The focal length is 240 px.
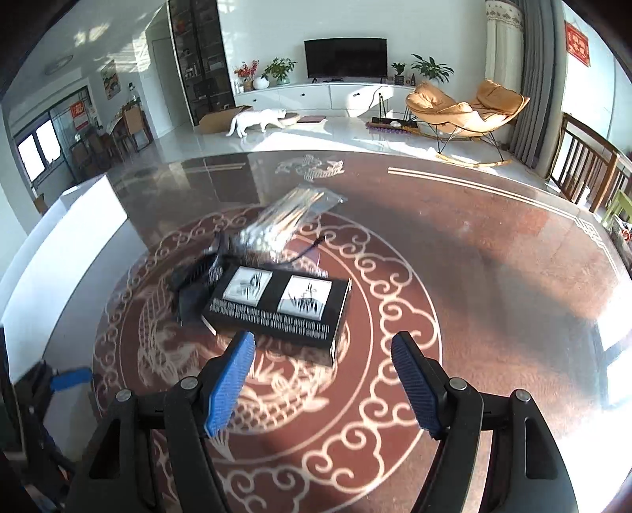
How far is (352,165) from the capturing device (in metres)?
0.360

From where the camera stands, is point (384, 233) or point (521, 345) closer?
point (521, 345)

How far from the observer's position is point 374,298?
0.199 m

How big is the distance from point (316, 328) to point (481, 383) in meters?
0.134

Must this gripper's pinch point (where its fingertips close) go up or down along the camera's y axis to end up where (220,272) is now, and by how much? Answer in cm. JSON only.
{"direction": "up", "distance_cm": 3.5}

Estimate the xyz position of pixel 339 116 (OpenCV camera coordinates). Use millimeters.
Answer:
(218, -1710, 2288)

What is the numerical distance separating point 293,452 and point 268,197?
11.54 inches

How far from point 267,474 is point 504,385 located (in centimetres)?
18.4

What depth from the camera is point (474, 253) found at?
0.727 feet

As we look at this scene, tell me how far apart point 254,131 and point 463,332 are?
263.6 cm

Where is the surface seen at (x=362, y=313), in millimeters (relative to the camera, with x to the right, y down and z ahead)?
(34, 34, 192)

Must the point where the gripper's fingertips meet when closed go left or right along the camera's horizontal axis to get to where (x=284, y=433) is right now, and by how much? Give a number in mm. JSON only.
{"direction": "left", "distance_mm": 25}

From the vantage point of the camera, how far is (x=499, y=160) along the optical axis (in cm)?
148.2

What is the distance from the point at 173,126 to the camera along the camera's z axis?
3.398m

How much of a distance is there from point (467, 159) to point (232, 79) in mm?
2748

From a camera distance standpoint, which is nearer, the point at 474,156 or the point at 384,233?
the point at 384,233

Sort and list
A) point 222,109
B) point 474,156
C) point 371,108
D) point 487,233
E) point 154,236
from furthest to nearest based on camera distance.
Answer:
point 222,109, point 371,108, point 474,156, point 154,236, point 487,233

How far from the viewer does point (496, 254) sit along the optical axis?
0.218 metres

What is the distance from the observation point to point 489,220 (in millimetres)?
255

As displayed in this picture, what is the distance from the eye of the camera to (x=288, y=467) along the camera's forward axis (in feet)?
0.389

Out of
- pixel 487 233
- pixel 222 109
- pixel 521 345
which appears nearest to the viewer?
pixel 521 345

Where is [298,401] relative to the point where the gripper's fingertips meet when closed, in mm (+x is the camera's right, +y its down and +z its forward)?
(-16, 53, 21)

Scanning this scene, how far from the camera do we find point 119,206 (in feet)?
1.050

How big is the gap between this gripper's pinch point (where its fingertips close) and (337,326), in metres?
0.021

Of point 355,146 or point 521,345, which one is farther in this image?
point 355,146

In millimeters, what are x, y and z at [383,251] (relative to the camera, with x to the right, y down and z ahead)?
(62, -20, 233)

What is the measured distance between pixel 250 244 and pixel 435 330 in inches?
7.03
